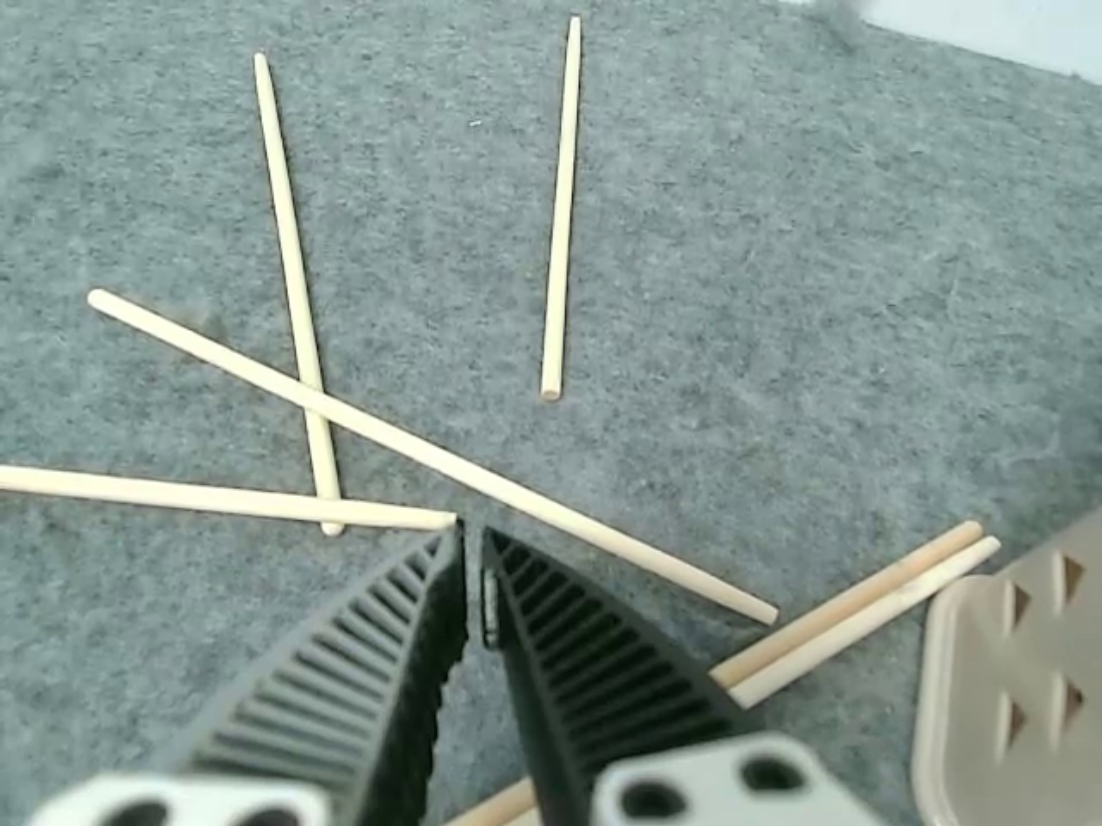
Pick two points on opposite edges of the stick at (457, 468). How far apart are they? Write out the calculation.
Physical size ≈ 20.1 cm
Edge pixels: (90, 296), (776, 618)
Size in pixels = √((776 − 90)² + (618 − 296)²) = 758 px
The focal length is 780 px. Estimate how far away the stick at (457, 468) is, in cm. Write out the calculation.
Distance from the camera = focal length × physical size ÷ size in pixels = 780 × 20.1 ÷ 758 = 20.7 cm
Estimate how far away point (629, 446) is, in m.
0.21
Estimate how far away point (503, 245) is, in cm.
24.7
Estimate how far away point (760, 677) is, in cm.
18.1
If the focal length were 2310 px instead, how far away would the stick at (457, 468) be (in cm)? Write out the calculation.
Distance from the camera = focal length × physical size ÷ size in pixels = 2310 × 20.1 ÷ 758 = 61.3 cm
